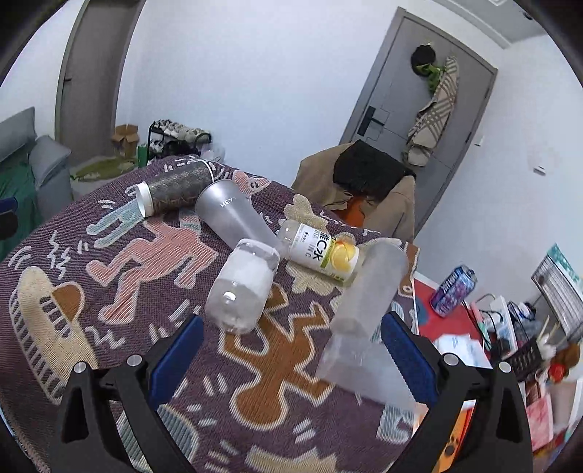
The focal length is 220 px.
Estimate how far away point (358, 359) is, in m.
0.21
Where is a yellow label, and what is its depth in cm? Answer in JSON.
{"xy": [323, 254], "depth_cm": 33.9}
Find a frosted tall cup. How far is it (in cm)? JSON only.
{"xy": [233, 218], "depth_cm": 32.4}
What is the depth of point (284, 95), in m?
1.39
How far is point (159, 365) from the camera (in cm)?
6.4
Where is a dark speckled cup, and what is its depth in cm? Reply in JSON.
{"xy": [175, 187], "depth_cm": 33.5}
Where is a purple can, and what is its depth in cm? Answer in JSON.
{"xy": [454, 291], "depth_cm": 36.3}
